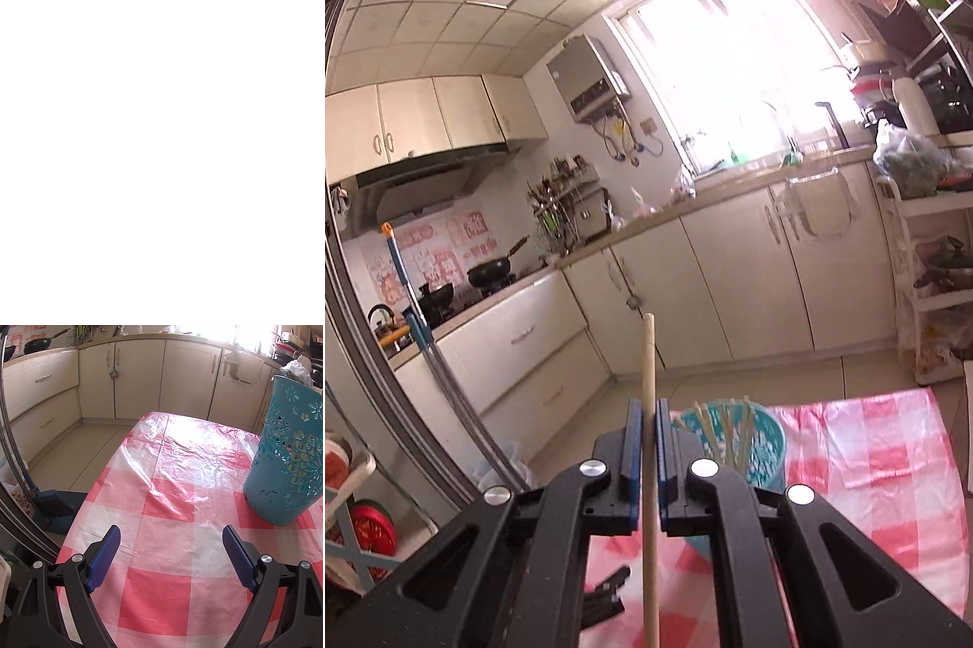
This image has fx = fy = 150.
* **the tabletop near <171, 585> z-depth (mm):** 108
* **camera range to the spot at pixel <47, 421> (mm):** 800
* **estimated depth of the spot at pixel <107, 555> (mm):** 89
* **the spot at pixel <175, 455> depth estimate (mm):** 230
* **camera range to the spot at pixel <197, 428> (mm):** 307
